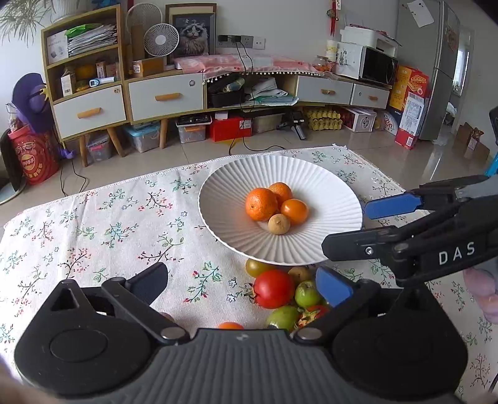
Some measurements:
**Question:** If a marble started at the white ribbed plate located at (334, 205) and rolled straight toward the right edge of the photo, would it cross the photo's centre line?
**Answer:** No.

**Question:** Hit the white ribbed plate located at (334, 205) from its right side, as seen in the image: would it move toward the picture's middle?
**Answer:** Yes.

